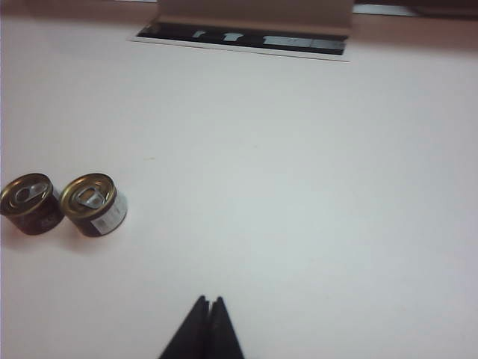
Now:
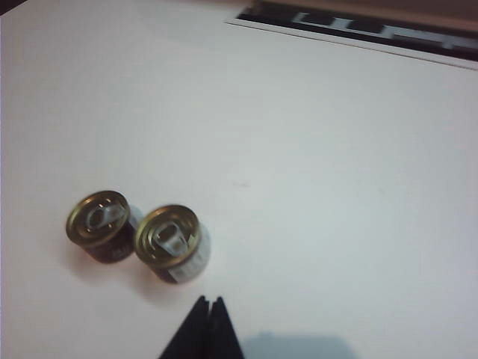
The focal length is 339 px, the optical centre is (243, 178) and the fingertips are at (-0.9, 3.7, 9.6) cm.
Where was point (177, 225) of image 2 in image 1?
[95, 188]
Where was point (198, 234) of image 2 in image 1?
[113, 191]
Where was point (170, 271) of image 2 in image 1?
[93, 221]
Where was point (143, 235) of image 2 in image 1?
[66, 198]
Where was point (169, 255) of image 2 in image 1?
[90, 208]
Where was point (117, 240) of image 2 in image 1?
[43, 209]
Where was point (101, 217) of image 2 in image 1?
[27, 193]
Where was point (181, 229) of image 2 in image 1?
[99, 190]
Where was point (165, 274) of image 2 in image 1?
[89, 228]
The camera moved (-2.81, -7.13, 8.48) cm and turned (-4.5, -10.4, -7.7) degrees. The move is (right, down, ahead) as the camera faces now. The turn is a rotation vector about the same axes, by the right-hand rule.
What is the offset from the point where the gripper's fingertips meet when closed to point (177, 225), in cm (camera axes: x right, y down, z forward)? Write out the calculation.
In image 1: (95, 188)
Lens distortion: small
Corrected for the turn = (95, 188) rotated by (4.5, 10.4, 7.7) degrees = (165, 147)
Parallax in y = 147 - 225 = -78 px
Pixels from centre = 147 - 178 = -31 px
Depth = (focal length × move down - pixels from centre × move ahead) / parallax = (339 × (-7.13) - (-31) × 8.48) / (-78) = (-2417.07 - (-262.88)) / (-78) = -2154.19 / (-78) = 27.6 cm
Right of the camera = (x - centre x) × depth / focal length = (177 - 243) × 27.6 / 339 = -5.4 cm
Down from the camera = (y - centre y) × depth / focal length = (225 - 178) × 27.6 / 339 = 3.8 cm
From the fingertips = (right, down, depth) - fingertips = (-5.4, 3.8, 27.6) - (-0.9, 3.7, 9.6) = (-4.5, 0.1, 18.0) cm
Between the fingers? no
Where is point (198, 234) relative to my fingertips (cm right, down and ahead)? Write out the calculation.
In image 1: (113, 191)
Lens distortion: small
Corrected for the turn = (113, 191) rotated by (4.5, 10.4, 7.7) degrees = (181, 152)
Parallax in y = 152 - 234 = -82 px
Pixels from centre = 152 - 178 = -26 px
Depth = (focal length × move down - pixels from centre × move ahead) / parallax = (339 × (-7.13) - (-26) × 8.48) / (-82) = (-2417.07 - (-220.48)) / (-82) = -2196.59 / (-82) = 26.8 cm
Right of the camera = (x - centre x) × depth / focal length = (198 - 243) × 26.8 / 339 = -3.6 cm
Down from the camera = (y - centre y) × depth / focal length = (234 - 178) × 26.8 / 339 = 4.4 cm
From the fingertips = (right, down, depth) - fingertips = (-3.6, 4.4, 26.8) - (-0.9, 3.7, 9.6) = (-2.7, 0.7, 17.2) cm
Between the fingers? no
